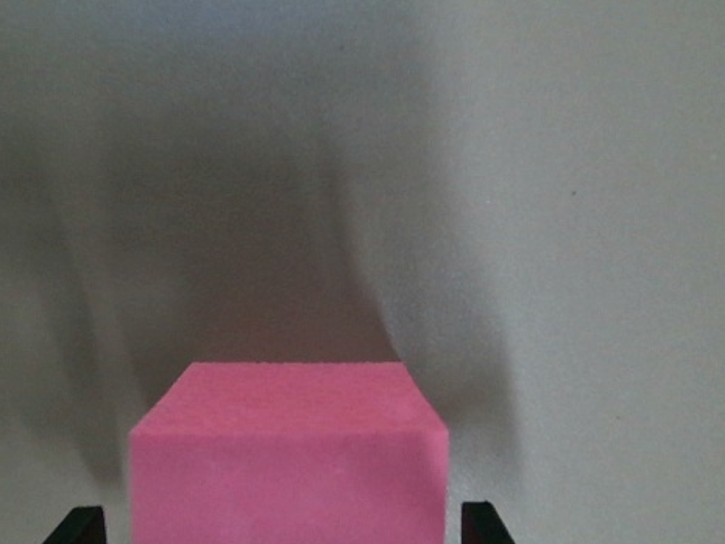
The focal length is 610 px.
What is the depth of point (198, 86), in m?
0.158
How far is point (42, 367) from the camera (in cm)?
16.5
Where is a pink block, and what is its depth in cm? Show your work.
Position in the image: (287, 483)
Endpoints: (133, 513), (443, 513)
Span in the image = 443 - 133 = 310 px
Real span ~ 5.5 cm
Distance = focal length * real span / span in the image = 610 * 5.5 / 310 = 10.8 cm
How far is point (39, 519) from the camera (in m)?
0.170
